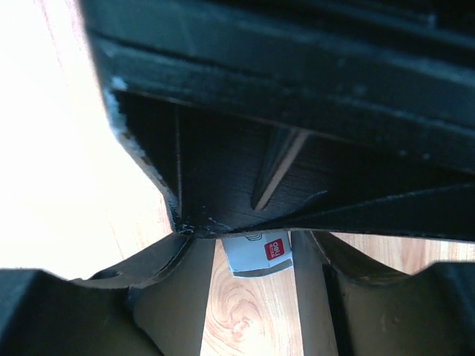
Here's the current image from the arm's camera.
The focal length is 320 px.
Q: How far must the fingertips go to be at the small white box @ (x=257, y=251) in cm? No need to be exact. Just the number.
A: 2
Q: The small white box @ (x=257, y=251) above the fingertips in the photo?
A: no
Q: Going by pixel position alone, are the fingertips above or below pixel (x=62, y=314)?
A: above
